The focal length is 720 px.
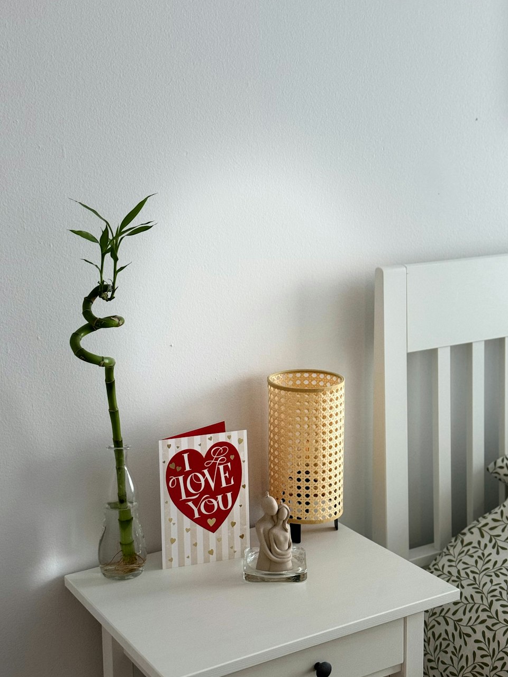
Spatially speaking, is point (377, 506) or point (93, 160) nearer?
point (93, 160)

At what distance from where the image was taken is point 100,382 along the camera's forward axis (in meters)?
1.16

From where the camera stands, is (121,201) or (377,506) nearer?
(121,201)

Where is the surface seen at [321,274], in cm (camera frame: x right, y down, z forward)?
(13, -12, 136)

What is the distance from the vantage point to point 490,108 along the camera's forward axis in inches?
59.8

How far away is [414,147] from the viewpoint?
1433mm

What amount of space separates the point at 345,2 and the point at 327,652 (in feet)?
3.60

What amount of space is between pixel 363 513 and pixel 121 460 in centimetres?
61

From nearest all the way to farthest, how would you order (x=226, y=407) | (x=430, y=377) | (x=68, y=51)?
1. (x=68, y=51)
2. (x=226, y=407)
3. (x=430, y=377)

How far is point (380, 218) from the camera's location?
1.42 meters

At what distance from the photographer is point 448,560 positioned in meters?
1.39

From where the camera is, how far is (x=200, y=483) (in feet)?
3.81

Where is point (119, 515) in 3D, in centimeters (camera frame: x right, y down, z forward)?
(-21, 27, 111)

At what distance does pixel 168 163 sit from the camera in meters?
1.18

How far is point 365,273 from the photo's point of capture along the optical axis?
142 centimetres

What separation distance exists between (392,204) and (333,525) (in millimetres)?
637

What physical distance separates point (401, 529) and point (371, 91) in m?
0.86

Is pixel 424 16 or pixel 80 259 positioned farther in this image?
pixel 424 16

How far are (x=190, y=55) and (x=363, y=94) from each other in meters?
0.36

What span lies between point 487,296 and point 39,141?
94 centimetres

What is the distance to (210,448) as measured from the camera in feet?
3.82

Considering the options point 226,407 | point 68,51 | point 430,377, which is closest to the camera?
point 68,51

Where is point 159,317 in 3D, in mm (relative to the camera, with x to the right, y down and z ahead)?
(-159, -36, 1207)
